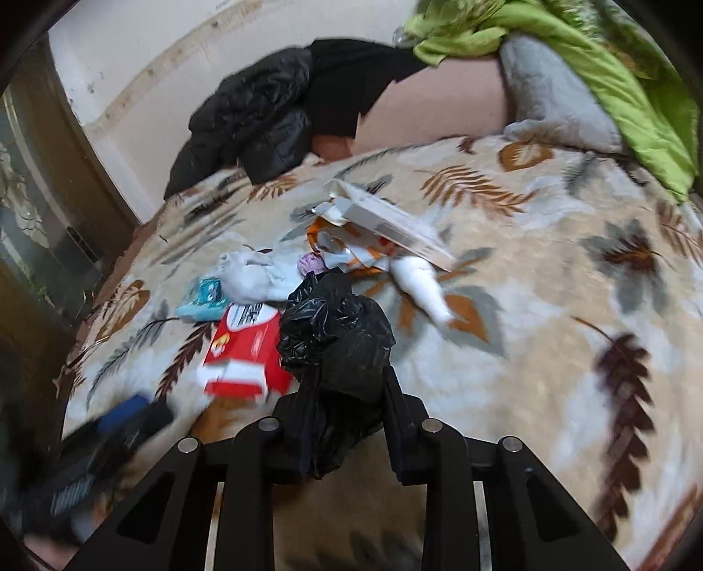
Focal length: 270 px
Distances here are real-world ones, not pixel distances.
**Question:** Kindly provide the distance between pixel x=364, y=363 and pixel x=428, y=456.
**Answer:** 4.4 centimetres

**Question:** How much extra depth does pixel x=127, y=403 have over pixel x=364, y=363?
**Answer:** 5.5 centimetres

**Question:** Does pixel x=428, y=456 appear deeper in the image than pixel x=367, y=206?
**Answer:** No

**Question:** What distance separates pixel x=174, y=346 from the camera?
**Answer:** 25.2 centimetres

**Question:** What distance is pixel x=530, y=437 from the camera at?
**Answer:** 11.2 centimetres

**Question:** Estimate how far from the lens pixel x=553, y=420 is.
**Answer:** 11.2 centimetres

